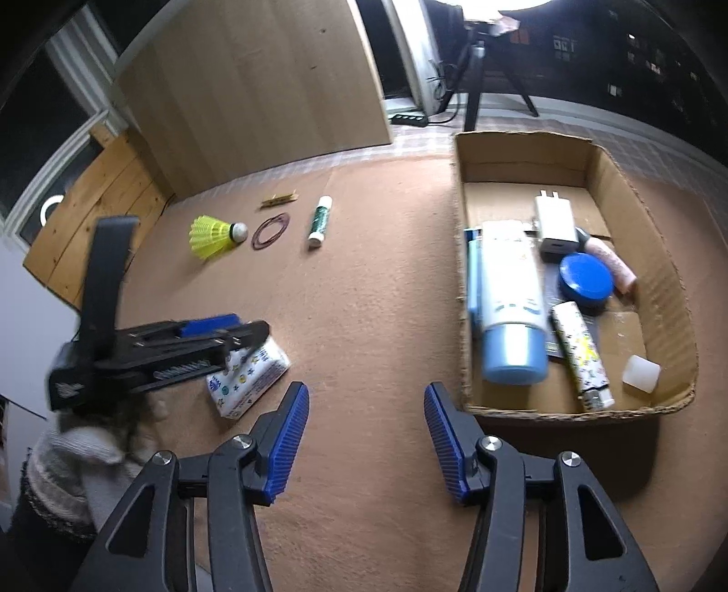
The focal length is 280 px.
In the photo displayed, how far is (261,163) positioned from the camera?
444mm

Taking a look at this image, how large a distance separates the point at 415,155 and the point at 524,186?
0.502 feet

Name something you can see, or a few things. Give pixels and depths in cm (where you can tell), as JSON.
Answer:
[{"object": "blue round tin", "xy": [586, 279], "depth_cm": 16.5}, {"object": "blue tube", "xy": [512, 301], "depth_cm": 16.1}, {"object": "white charger", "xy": [555, 226], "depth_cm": 18.6}, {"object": "box", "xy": [578, 410]}]

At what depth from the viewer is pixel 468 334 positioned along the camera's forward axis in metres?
0.140

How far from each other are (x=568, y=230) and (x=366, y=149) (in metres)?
0.317

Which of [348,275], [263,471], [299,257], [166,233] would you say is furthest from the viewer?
[166,233]

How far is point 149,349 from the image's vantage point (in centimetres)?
12.7

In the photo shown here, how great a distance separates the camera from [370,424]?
19.2cm

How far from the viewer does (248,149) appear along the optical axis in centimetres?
42.0

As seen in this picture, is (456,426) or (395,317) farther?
(395,317)

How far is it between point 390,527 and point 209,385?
188mm

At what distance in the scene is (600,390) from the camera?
127mm

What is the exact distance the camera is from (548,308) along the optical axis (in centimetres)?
17.9

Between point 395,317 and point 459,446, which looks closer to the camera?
point 459,446

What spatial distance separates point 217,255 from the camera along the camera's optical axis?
35.9 centimetres

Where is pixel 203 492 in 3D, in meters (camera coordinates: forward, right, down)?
(0.061, -0.048, 0.053)

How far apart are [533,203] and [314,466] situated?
31.2cm

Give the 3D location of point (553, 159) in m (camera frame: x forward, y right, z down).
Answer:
(0.213, 0.199, -0.165)
